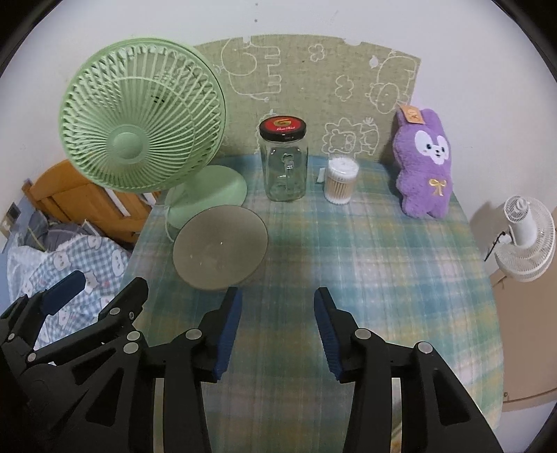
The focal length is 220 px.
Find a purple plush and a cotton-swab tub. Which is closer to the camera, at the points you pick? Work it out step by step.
Purple plush: pixel (424, 163), depth ≈ 30.1 cm
Cotton-swab tub: pixel (341, 179), depth ≈ 33.2 cm
Comparison: 30.1 < 33.2
Closer: purple plush
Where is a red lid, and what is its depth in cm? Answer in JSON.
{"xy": [282, 126], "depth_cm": 28.7}
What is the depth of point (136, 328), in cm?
25.9
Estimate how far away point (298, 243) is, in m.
0.337
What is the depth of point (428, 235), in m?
0.331
